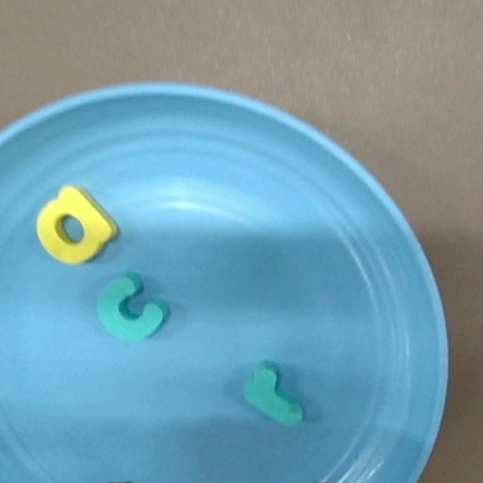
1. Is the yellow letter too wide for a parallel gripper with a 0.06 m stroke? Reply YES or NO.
NO.
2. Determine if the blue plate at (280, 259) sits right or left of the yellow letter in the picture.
Right.
